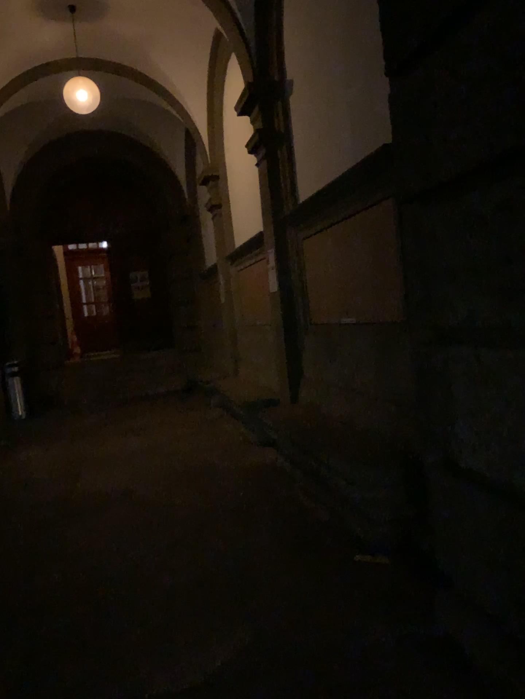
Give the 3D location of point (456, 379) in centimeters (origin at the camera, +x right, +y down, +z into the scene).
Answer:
(71, 14, 213)

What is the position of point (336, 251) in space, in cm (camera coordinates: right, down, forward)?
(57, -69, 446)

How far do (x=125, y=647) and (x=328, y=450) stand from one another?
6.60ft

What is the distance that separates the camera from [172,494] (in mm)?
4695

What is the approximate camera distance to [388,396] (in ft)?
12.2

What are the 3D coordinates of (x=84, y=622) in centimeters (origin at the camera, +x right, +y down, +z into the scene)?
(-85, 135, 281)

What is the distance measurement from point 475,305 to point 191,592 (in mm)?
2060

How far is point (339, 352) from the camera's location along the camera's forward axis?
455 cm

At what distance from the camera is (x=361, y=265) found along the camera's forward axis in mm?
4078

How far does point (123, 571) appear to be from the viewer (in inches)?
132

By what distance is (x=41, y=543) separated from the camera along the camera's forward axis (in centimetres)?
391

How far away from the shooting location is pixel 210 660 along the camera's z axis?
7.87 ft

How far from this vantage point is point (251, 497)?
4.45 metres

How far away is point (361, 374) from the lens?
4.22 meters
